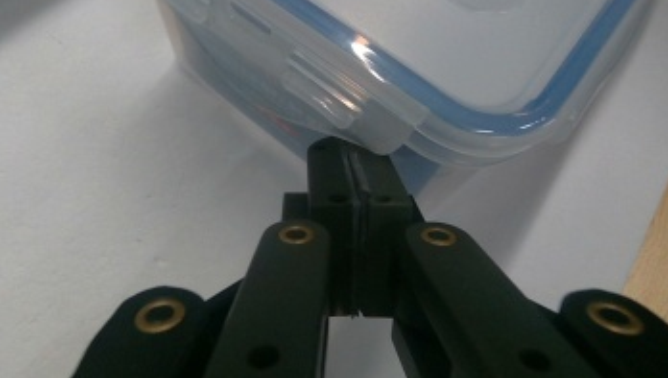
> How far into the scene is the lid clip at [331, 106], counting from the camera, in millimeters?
86 millimeters
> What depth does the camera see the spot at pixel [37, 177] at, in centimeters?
12.9 centimeters
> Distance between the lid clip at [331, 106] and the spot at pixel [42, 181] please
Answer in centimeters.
10.3 centimeters
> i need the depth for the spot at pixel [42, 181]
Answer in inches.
5.1 inches
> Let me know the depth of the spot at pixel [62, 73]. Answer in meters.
0.146 meters
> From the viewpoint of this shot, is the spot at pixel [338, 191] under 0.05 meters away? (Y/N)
N
